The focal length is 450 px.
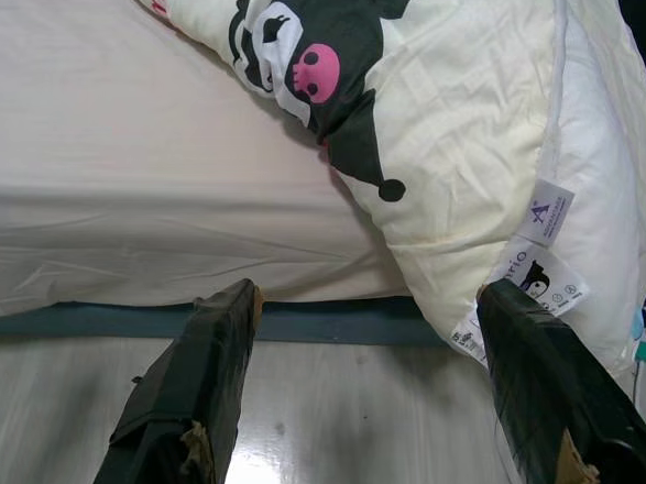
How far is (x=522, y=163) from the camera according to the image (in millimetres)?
277

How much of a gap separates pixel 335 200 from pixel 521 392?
29.3 cm

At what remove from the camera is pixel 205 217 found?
0.375 m

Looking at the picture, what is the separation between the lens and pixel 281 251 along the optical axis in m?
0.405

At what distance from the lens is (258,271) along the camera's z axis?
1.426ft

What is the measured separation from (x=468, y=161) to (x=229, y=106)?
0.710ft

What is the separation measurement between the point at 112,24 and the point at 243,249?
0.246 metres

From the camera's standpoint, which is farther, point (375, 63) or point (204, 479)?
point (375, 63)

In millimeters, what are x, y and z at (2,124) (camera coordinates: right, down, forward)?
(-264, -97, 368)

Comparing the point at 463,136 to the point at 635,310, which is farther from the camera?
the point at 635,310

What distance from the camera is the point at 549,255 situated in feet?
1.007

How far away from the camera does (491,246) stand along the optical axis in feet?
0.957

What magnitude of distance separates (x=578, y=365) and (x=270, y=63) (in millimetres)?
304

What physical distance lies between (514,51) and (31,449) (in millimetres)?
771

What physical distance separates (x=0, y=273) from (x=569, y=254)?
1.668 feet

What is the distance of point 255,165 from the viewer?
372 mm

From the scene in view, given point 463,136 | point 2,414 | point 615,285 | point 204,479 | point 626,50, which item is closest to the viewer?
point 204,479

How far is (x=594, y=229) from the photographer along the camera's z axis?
0.300m

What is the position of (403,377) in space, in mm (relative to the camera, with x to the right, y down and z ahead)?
(134, 225, 734)

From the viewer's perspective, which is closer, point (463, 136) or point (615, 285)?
point (463, 136)

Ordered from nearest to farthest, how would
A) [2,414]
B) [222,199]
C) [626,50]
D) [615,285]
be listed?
[615,285], [222,199], [626,50], [2,414]

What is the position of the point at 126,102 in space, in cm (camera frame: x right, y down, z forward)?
(-17.0, -12.0, 38.5)

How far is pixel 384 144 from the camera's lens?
0.977 feet
